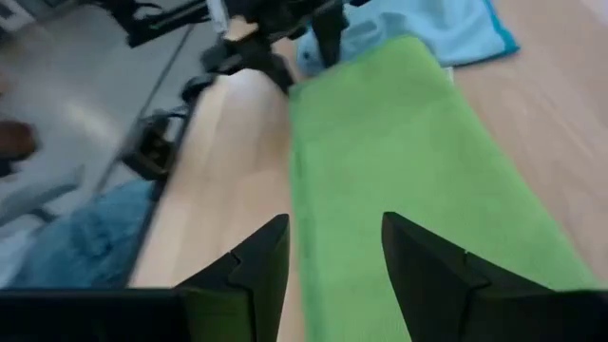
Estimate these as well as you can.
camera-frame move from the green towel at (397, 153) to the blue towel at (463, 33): 7.2 centimeters to the right, 11.2 centimeters up and 3.7 centimeters forward
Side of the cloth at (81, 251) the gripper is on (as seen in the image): right
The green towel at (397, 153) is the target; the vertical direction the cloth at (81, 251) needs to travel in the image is up.
